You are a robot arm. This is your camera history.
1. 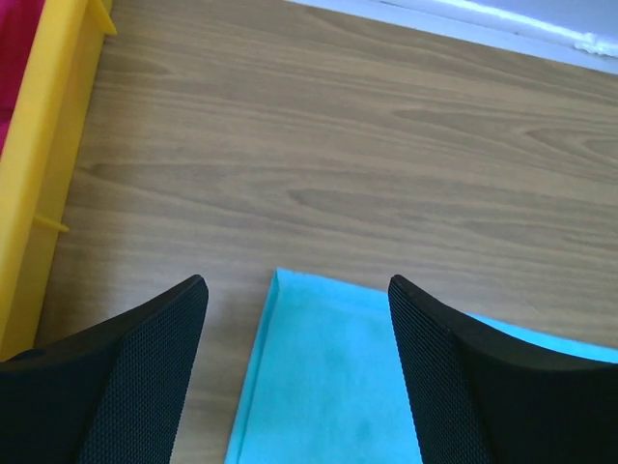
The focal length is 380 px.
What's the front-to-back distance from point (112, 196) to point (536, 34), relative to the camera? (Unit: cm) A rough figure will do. 7
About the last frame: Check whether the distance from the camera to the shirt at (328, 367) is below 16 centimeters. No
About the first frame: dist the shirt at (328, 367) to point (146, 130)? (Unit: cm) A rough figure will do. 18
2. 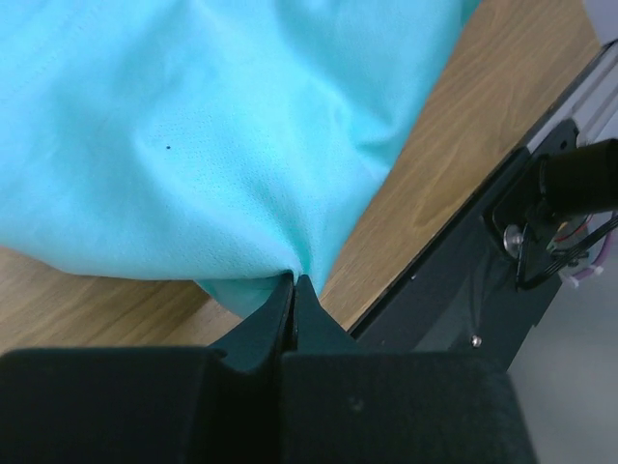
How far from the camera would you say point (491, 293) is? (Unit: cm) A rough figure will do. 31
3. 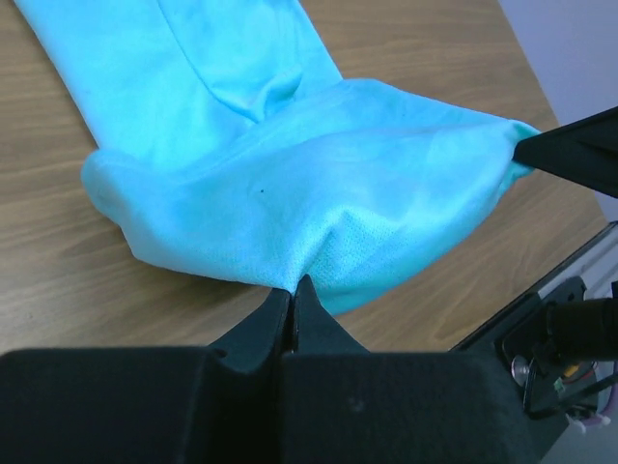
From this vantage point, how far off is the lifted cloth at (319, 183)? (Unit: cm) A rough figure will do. 16
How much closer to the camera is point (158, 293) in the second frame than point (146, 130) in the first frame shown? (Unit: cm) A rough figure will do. 4
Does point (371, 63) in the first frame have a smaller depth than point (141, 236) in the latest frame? No
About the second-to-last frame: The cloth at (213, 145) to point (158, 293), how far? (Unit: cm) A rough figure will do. 8
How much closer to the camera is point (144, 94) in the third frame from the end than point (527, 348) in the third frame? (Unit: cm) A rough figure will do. 15
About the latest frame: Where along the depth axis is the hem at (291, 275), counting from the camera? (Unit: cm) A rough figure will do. 13
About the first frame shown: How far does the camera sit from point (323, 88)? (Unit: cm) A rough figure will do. 25
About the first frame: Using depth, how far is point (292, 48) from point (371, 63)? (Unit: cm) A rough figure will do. 6
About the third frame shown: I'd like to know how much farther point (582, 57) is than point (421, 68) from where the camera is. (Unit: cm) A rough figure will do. 12
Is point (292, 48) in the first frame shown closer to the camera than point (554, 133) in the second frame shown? Yes
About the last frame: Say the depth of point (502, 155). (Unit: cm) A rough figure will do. 23
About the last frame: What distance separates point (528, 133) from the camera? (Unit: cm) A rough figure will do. 25
